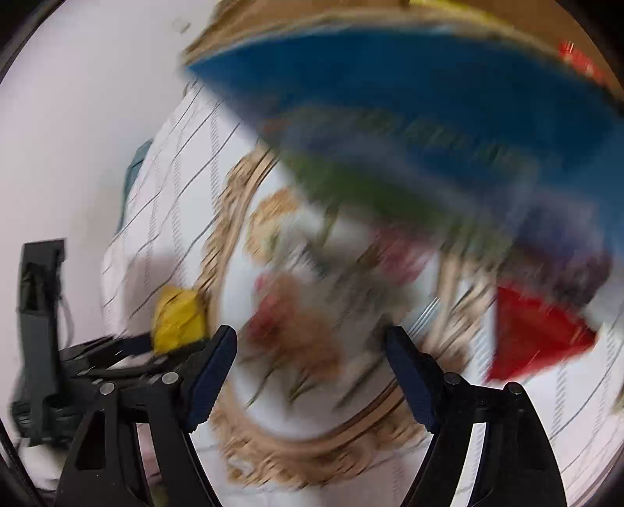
Give the depth of point column 115, row 199 relative to the camera. Reply in plain English. Answer: The depth is 65.3 centimeters.
Depth check: is point column 196, row 442 in front of point column 316, row 266 from the camera's point of view? Answer: No.
How much deeper does point column 354, row 389 sit in the image than point column 199, row 373? Reply in plain English. Answer: Looks like 5.3 centimeters.
Depth of point column 396, row 290 from the viewer? Reply in plain English. Answer: Around 12.6 centimeters.
How far away from the viewer does point column 190, row 256 sit? Reply in plain English. Answer: I'd say 19.6 centimeters.
